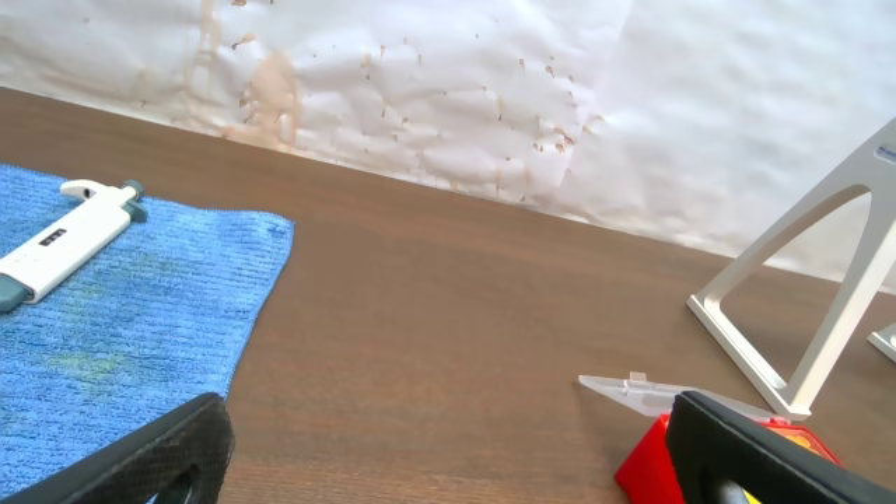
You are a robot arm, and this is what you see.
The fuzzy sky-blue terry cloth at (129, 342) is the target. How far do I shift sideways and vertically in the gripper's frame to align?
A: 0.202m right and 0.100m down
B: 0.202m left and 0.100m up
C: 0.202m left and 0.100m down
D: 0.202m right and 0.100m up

C

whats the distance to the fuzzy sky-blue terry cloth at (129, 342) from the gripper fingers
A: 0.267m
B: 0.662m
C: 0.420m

A

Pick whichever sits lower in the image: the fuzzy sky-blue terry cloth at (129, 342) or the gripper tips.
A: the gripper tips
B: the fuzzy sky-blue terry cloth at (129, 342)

A

